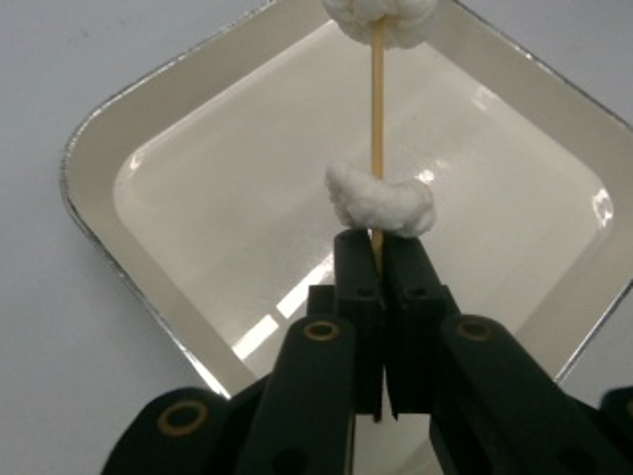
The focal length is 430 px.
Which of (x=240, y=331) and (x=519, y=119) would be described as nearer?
(x=240, y=331)

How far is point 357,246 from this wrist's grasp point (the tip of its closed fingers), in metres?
0.029

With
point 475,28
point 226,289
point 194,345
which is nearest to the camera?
point 194,345

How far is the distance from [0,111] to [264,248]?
0.109 m

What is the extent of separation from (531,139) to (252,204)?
0.105 m

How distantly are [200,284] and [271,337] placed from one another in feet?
0.090

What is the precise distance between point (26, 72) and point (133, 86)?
0.058 metres

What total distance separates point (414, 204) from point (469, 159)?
0.090 m

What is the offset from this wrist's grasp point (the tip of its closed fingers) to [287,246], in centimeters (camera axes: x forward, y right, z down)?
(2.5, -2.2, -0.5)

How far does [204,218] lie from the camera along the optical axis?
14.1 cm

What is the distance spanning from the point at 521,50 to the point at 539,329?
0.098 metres

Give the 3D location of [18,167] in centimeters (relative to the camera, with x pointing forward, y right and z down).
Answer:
(14.8, -10.1, -2.4)

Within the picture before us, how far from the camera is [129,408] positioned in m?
0.120

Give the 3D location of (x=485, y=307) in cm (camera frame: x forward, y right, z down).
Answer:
(13.3, 5.3, 2.2)

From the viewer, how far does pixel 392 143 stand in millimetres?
155

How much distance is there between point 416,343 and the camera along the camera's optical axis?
7.1 cm

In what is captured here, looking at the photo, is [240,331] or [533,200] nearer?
[240,331]

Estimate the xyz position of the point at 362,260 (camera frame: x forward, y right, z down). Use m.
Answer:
(0.081, 0.009, 0.004)

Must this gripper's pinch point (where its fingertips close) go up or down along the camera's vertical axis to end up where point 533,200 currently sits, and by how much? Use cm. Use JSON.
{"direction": "up", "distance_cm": 2.0}

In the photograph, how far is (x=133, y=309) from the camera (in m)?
0.131

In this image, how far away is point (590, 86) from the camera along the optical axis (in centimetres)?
17.3

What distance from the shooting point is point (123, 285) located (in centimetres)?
13.3

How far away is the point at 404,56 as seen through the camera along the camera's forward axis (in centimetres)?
17.1

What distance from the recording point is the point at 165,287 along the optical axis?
12.5cm

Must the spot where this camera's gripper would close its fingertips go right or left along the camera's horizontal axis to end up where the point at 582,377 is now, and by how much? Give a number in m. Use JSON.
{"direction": "right", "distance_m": 0.068}

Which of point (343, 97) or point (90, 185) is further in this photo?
point (343, 97)

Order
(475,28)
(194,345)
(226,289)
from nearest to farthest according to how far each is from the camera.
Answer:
(194,345) < (226,289) < (475,28)
